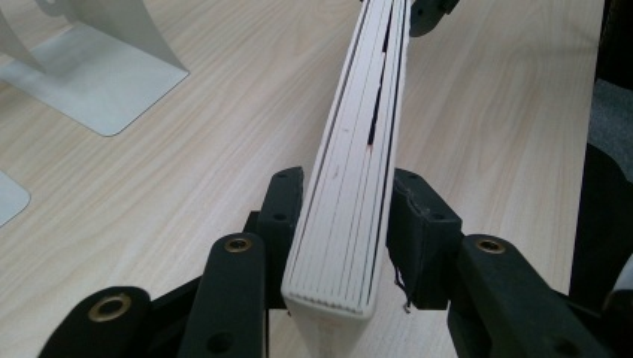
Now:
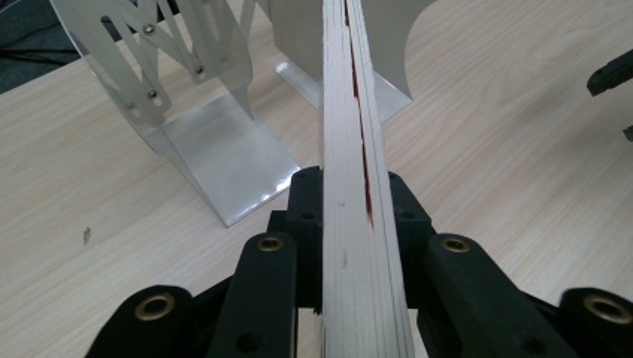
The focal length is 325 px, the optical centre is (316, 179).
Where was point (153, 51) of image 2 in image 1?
out of view
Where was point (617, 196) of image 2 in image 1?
[427, 120]
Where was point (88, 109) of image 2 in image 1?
out of view
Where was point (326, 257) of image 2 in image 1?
moved
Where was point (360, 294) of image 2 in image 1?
moved
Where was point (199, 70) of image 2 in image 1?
out of view
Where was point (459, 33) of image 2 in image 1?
out of view
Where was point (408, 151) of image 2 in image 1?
[185, 131]
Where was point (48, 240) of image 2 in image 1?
out of view
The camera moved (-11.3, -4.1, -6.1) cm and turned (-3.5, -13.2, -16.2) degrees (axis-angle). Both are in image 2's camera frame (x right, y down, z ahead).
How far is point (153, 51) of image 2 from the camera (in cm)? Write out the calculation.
Same point in image 1: out of view, so can't triangulate
Estimated depth ≈ 27.8 cm
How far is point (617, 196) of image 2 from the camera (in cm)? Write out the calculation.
Same point in image 1: (427, 120)
Lens distortion: small
With the camera's turn undone = (427, 120) rotated by (3.5, 13.2, 16.2) degrees = (538, 140)
Disparity in x = 538 - 617 = -79 px
Pixels from centre = 538 - 316 = 222 px
Depth = (focal length * move right - pixels from centre * move ahead) / disparity = (325 * (-11.3) - 222 * (-6.1)) / (-79) = (-3672.5 - (-1354.2)) / (-79) = -2318.3 / (-79) = 29.3 cm
